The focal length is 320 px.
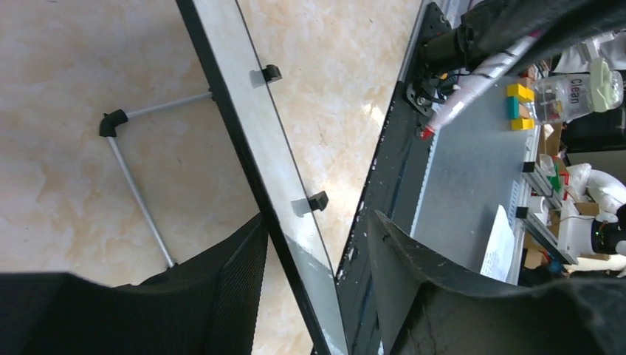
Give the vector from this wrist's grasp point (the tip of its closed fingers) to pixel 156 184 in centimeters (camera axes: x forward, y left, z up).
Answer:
(12.2, 13.9, 1.3)

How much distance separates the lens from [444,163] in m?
0.568

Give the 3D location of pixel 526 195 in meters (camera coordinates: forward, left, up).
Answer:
(0.820, -0.541, -0.047)

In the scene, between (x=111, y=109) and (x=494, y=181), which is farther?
(x=494, y=181)

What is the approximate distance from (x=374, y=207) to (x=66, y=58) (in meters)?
0.367

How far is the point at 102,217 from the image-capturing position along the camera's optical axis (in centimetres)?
24.7

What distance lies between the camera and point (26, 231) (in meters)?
0.219

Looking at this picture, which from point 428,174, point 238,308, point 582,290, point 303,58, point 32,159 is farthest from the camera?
point 428,174

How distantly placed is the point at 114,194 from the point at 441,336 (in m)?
0.268

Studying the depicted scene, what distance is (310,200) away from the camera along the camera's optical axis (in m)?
0.353

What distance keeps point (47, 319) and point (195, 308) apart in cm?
3.1

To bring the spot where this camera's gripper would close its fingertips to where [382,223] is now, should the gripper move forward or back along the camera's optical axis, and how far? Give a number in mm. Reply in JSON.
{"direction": "back", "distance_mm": 26}

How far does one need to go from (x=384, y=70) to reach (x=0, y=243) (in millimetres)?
455

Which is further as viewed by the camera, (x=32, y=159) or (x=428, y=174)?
(x=428, y=174)

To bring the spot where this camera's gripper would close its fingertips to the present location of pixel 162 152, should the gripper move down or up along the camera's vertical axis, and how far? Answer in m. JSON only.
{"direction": "up", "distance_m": 0.041}

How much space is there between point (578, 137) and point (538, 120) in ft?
12.026

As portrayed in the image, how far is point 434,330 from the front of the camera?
0.209 feet

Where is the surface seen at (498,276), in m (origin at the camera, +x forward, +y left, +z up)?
(0.680, -0.388, -0.213)

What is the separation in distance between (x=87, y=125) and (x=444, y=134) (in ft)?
1.713

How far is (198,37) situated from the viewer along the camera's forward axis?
11.1 centimetres

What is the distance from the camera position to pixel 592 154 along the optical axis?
339.8 cm

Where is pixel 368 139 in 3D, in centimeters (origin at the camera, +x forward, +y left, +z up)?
(44.7, -7.0, 5.3)

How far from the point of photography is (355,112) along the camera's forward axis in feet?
1.416

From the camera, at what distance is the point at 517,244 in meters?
0.761

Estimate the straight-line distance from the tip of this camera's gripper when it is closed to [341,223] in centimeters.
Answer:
26.8

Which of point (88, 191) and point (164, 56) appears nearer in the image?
point (88, 191)

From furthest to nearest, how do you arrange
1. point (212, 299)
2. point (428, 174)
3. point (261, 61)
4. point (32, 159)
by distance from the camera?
point (428, 174)
point (261, 61)
point (32, 159)
point (212, 299)
